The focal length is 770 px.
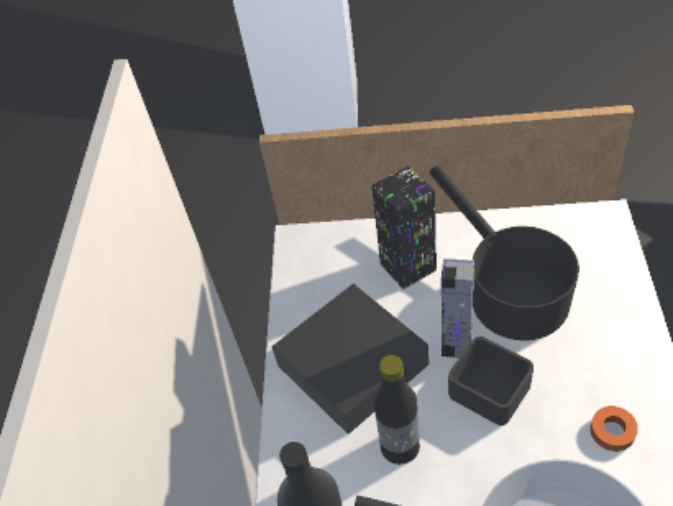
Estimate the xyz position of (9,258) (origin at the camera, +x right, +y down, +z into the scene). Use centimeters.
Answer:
(-111.2, 2.1, 264.1)

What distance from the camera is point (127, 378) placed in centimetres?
110.3

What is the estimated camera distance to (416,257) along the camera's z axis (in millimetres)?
1302

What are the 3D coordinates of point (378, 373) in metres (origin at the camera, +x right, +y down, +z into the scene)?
(0.064, 0.185, 1.169)

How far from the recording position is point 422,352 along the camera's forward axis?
1196 millimetres

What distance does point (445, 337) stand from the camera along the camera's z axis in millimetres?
1204

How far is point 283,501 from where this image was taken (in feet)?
2.965

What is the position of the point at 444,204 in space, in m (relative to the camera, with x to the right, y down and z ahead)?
(0.219, -0.098, 1.559)

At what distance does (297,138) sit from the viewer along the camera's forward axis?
143.2 cm

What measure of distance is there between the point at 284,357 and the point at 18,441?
19.06 inches

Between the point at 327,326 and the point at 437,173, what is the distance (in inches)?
13.40

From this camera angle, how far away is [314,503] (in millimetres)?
887

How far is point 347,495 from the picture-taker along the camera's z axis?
1113mm

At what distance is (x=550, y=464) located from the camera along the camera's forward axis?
3.491ft
